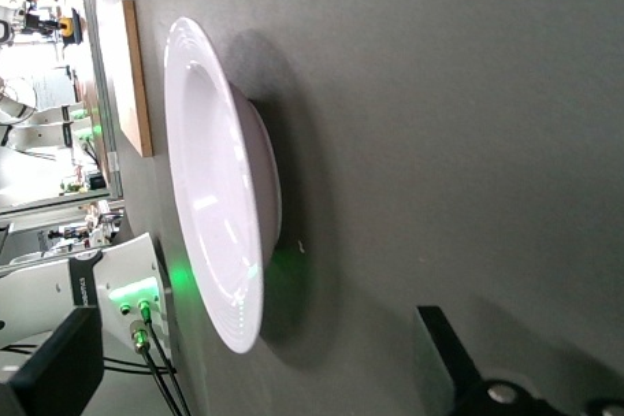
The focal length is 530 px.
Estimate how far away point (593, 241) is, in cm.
12.5
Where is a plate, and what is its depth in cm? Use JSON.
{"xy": [222, 181], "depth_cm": 39.7}
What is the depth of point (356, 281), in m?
0.24
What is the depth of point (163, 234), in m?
0.83
